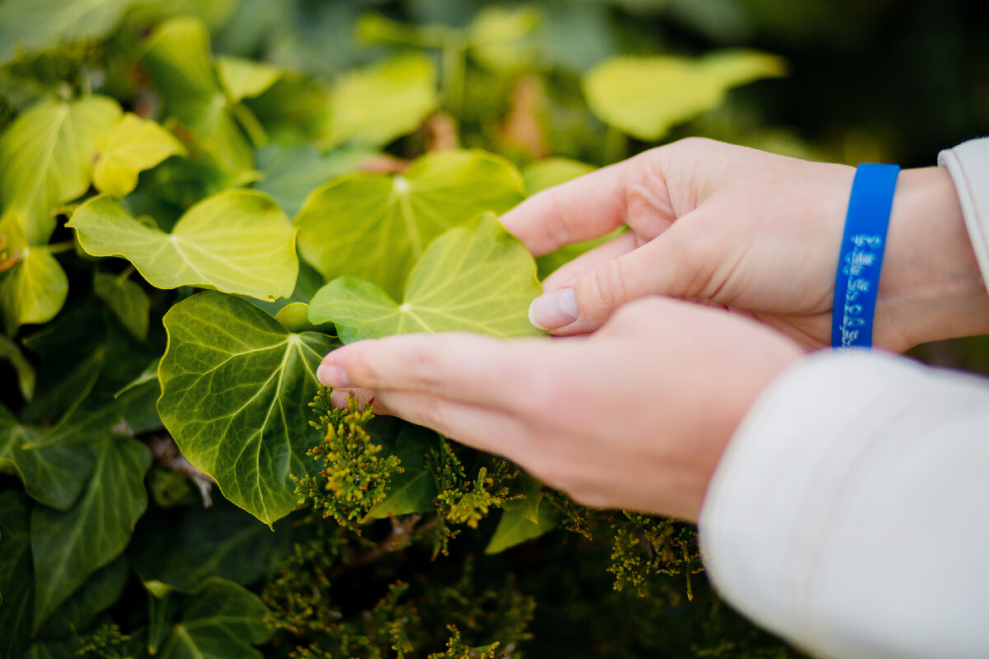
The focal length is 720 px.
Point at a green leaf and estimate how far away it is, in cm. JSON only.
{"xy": [442, 292], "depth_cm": 26.2}
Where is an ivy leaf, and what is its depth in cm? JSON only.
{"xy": [241, 398], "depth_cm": 24.3}
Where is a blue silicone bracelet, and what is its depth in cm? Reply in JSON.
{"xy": [862, 255], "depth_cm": 23.5}
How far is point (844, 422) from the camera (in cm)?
16.7
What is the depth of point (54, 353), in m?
0.282
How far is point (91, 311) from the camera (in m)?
0.286
